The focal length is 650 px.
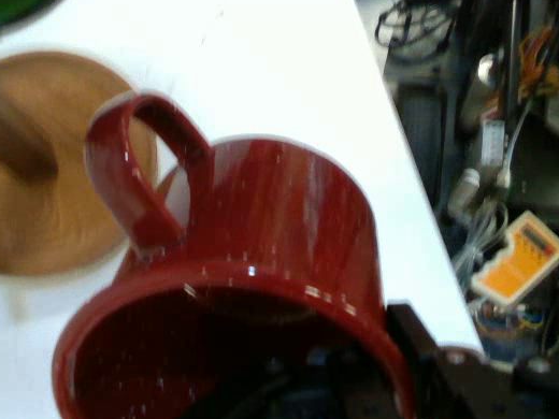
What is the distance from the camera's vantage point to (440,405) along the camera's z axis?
0.432 ft

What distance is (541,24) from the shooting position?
0.701 m

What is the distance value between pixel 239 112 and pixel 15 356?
198 mm

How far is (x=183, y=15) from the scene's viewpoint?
0.430 meters

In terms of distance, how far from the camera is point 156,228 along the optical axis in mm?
141

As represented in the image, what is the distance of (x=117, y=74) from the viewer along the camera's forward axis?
414mm

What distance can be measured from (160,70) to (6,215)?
131 millimetres

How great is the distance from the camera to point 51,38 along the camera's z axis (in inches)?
17.06

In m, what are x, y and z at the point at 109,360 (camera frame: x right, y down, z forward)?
(-0.047, 0.042, 0.177)

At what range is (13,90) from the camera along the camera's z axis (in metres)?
0.416

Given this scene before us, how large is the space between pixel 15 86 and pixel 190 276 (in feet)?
1.098

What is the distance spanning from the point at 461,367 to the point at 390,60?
2.659ft

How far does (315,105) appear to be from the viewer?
40.5cm

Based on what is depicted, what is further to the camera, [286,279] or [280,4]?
[280,4]

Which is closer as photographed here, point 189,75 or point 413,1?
point 189,75

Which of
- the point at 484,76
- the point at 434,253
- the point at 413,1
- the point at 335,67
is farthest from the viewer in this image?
the point at 413,1

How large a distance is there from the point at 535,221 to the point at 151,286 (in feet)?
2.240

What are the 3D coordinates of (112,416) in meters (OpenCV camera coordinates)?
(-0.045, 0.056, 0.174)

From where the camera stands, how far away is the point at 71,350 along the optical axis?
14.6 cm

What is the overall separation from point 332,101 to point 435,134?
48.8 cm

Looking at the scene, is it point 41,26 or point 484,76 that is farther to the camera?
point 484,76

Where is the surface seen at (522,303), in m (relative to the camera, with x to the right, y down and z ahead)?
(0.282, 0.110, 0.761)

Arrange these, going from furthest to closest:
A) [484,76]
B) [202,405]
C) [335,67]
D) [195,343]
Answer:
1. [484,76]
2. [335,67]
3. [195,343]
4. [202,405]
